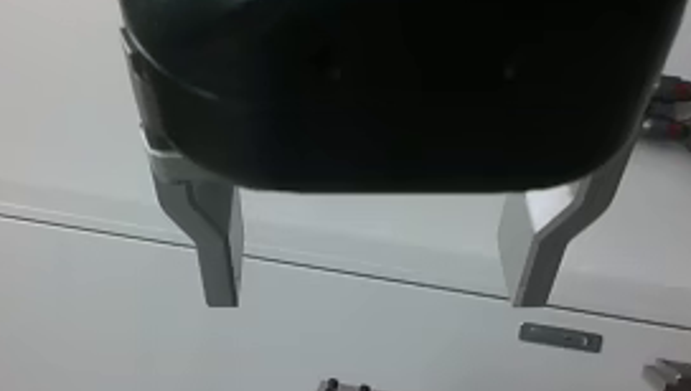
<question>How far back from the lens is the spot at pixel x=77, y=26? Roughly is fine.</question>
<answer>Somewhere near 1.47 metres.</answer>
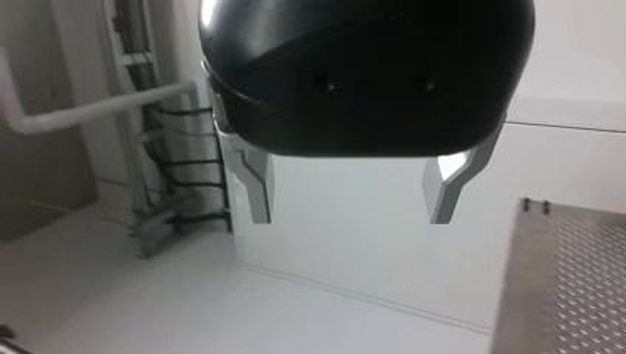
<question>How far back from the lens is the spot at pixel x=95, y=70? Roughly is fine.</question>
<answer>Somewhere near 1.99 metres.</answer>
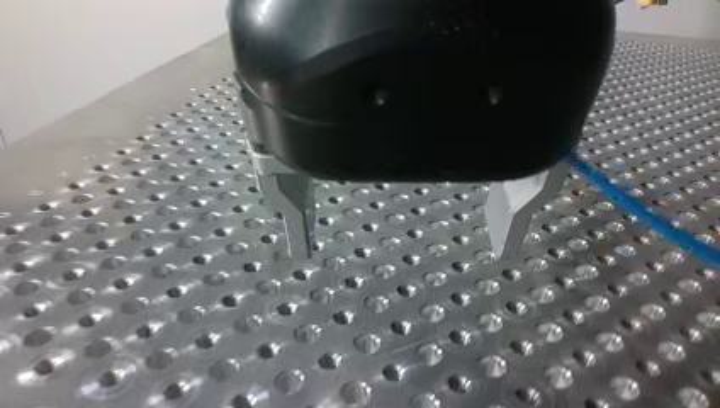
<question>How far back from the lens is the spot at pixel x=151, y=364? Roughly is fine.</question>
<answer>Somewhere near 0.15 metres.</answer>
